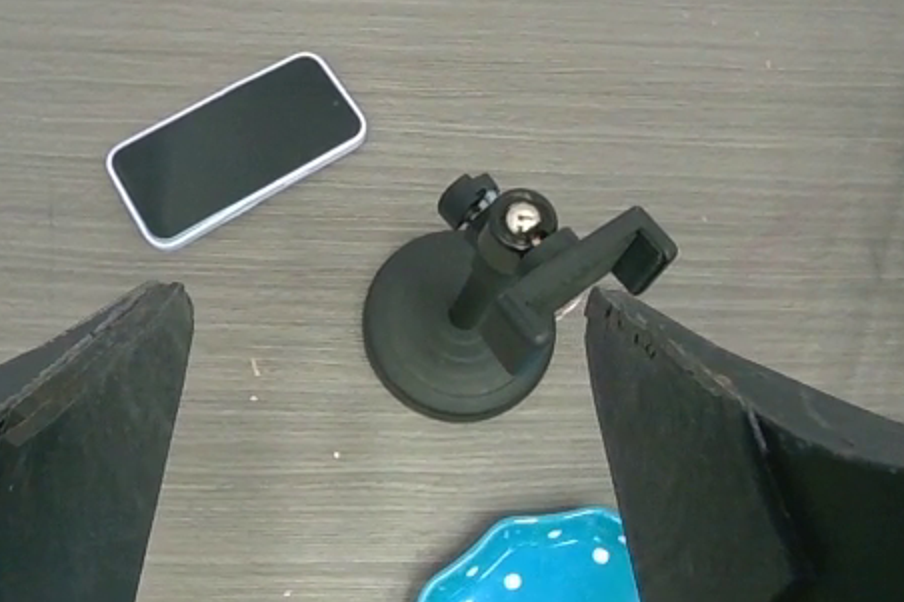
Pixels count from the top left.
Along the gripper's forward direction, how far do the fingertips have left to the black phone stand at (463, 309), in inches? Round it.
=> 6
